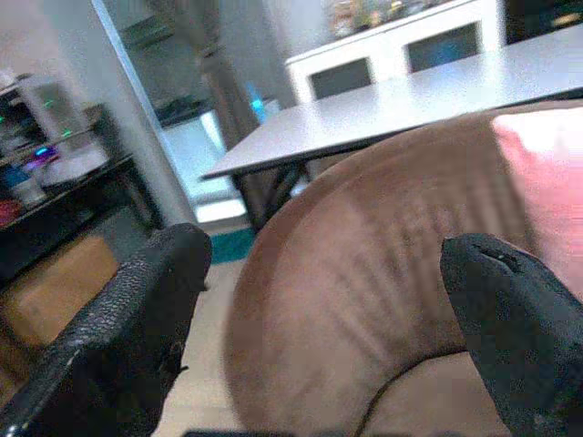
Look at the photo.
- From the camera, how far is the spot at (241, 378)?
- I'd say 511 millimetres.
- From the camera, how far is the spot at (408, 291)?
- I'd say 636 millimetres.
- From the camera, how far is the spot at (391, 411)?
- I'd say 608 millimetres.
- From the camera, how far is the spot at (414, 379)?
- I'd say 649 millimetres.
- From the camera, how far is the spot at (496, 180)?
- I'd say 608 millimetres.
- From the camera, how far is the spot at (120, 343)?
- I'd say 65 millimetres.
